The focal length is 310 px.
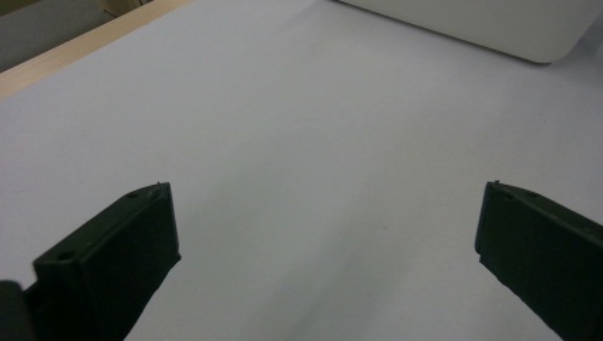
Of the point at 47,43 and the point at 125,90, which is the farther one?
the point at 47,43

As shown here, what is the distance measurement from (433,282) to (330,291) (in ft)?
0.191

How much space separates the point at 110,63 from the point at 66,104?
0.214 feet

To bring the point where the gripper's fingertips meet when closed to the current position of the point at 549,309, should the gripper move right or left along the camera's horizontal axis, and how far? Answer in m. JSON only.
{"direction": "right", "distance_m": 0.050}

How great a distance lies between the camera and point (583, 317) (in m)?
0.066

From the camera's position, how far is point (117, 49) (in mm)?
337

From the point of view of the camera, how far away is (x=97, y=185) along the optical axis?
0.228 metres

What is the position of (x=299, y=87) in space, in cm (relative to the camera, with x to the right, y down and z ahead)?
(-0.2, -7.7, 28.2)

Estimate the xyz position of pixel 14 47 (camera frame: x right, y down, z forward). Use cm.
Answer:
(-152.1, -65.6, 163.0)

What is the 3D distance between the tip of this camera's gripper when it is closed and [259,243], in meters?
0.096

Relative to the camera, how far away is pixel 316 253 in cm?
18.7

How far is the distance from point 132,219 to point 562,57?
0.374 m

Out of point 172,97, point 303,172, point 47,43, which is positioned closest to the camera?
point 303,172

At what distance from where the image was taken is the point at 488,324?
0.522 ft

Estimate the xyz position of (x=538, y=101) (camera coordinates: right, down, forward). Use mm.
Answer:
(196, -58, 254)

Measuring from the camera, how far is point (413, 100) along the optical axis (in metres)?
0.263

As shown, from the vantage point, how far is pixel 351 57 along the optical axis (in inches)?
12.03

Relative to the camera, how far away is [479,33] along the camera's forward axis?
0.937 ft

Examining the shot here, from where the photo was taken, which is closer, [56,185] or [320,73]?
[56,185]

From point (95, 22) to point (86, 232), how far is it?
2220 millimetres

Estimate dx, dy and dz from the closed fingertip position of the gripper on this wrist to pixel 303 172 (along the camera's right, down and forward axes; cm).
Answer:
(-0.8, -0.6, 11.1)

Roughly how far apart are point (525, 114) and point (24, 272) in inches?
14.64

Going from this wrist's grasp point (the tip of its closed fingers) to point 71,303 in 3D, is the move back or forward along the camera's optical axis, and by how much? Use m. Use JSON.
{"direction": "back", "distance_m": 0.059}

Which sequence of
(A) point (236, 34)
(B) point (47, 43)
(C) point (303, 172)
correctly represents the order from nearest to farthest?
(C) point (303, 172)
(A) point (236, 34)
(B) point (47, 43)

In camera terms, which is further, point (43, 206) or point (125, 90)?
point (125, 90)

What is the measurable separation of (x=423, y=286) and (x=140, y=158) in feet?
0.721

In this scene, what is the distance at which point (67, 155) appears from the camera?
0.812 ft
